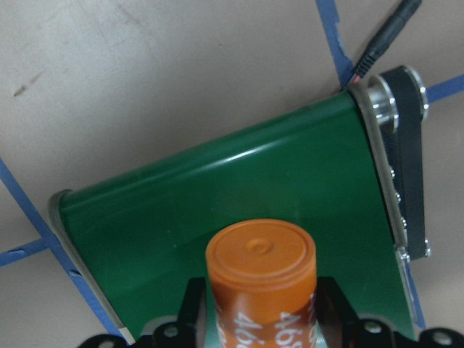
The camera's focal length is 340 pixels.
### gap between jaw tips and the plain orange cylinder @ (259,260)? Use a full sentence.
The straight-line distance between the gripper tips and the plain orange cylinder @ (259,260) is 1.3 inches.

